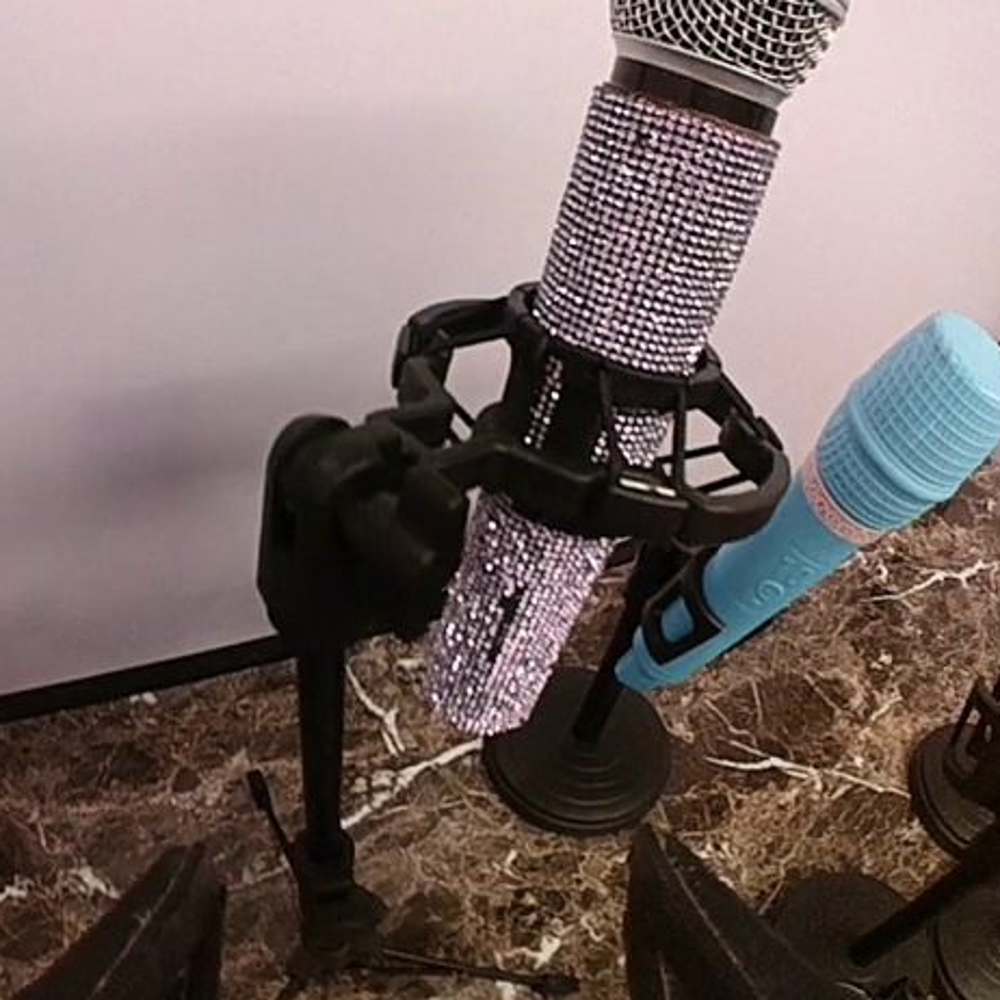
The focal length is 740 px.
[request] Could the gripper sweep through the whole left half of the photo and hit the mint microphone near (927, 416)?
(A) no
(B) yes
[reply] A
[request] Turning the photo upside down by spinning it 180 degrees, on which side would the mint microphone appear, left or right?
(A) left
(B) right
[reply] A
